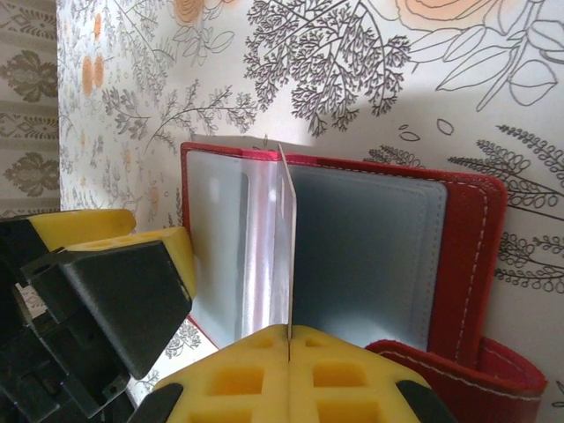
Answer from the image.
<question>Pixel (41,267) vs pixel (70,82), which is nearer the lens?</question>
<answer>Pixel (41,267).</answer>
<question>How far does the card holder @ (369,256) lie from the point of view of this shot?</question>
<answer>Roughly 10.3 cm.</answer>
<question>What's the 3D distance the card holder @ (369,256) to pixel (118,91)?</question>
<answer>Roughly 26.0 cm.</answer>
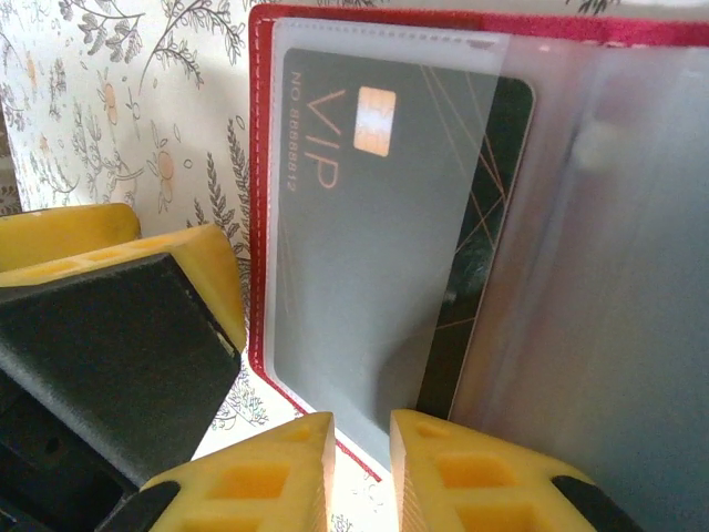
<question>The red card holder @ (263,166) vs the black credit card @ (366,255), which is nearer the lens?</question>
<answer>The black credit card.</answer>
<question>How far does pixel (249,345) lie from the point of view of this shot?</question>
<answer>Roughly 14.7 cm.</answer>
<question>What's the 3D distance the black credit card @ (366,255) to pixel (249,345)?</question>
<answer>Roughly 6.9 cm.</answer>
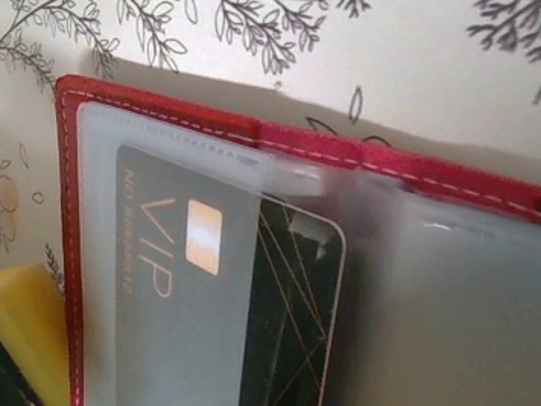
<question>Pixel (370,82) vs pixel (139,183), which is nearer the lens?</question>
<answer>Pixel (370,82).</answer>
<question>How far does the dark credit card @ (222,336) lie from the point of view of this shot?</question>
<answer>Roughly 10.3 cm.</answer>
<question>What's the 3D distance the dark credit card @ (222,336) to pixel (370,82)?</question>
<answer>Roughly 4.9 cm.</answer>
